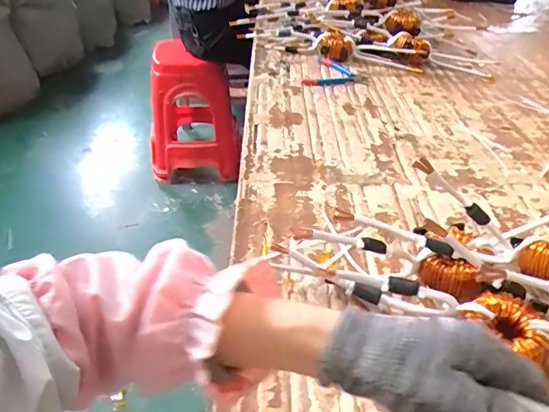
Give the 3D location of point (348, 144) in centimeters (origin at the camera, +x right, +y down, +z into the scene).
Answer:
(12.4, -10.2, 74.8)

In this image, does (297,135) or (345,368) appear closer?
(345,368)

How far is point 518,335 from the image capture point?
41.7cm

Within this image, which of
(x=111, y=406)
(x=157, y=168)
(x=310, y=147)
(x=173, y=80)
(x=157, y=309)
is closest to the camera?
(x=157, y=309)

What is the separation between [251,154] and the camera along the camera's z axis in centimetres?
71.1

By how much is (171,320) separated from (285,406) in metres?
0.17

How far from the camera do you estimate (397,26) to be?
100.2 centimetres

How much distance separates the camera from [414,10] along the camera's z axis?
104.6cm

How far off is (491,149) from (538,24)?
0.77 meters

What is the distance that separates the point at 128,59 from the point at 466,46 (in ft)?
6.41

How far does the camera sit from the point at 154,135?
5.095 ft

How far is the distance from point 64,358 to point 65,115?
84.28 inches

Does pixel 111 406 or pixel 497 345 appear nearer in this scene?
pixel 497 345

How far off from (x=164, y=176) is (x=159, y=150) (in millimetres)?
149

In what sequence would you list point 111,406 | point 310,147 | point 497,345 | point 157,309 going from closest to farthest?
point 497,345
point 157,309
point 310,147
point 111,406

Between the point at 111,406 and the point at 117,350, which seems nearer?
the point at 117,350

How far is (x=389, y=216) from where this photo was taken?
1.998 ft

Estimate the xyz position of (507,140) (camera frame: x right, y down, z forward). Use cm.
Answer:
(39.8, -11.2, 76.4)

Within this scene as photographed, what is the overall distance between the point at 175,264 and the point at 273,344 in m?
0.08

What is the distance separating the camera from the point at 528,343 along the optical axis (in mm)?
412

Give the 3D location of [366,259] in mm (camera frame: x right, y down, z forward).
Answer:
(112, 66, 549)

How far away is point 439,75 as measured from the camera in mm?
961

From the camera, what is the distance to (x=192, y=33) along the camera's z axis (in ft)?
4.27
